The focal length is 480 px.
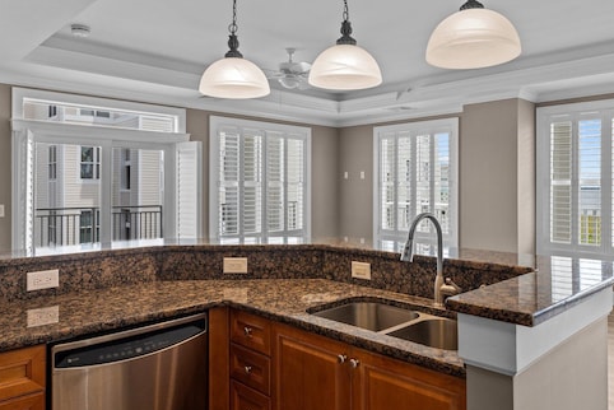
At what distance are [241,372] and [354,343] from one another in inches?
28.3

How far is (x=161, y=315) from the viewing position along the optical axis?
81.1 inches

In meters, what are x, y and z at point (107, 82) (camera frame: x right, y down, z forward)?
(-2.05, -1.28, 5.05)

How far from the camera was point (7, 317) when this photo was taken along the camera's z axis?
78.1 inches

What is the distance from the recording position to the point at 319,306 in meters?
2.15

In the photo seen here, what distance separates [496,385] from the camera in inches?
50.3

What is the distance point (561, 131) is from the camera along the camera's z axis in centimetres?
549

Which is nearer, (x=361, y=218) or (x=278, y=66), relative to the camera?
(x=278, y=66)

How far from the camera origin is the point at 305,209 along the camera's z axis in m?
7.57

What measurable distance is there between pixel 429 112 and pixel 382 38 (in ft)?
7.80

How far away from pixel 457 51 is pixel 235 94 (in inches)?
49.6

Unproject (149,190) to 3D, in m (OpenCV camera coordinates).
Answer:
(-2.20, -0.22, 6.92)

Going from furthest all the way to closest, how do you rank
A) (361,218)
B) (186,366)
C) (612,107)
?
1. (361,218)
2. (612,107)
3. (186,366)

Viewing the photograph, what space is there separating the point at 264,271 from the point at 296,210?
15.6ft

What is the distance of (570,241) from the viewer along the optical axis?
5456 millimetres

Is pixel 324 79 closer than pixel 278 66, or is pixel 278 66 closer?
pixel 324 79

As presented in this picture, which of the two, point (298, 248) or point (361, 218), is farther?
point (361, 218)

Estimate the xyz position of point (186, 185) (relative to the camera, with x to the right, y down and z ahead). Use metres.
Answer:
(-1.48, -0.25, 6.04)

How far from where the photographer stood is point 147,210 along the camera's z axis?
25.0ft

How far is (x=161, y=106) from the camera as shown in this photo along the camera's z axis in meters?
5.82

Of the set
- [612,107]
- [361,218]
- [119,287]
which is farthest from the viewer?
[361,218]

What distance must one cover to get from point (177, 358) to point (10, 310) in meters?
0.72

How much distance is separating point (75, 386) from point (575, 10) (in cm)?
407
